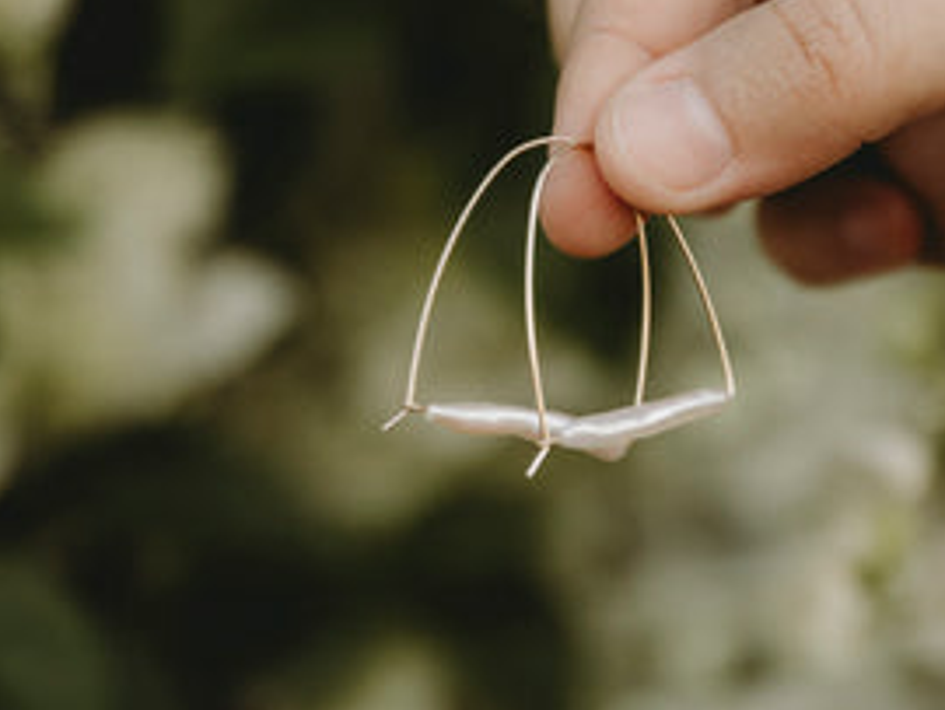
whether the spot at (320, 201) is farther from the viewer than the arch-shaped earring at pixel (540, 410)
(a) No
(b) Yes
b
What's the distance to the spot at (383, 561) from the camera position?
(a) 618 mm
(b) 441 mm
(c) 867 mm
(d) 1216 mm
a
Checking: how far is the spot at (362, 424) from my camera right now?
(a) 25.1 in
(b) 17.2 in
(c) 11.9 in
a
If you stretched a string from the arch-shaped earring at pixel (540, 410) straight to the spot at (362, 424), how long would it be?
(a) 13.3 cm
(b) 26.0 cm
b
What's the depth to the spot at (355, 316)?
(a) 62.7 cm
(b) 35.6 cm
a
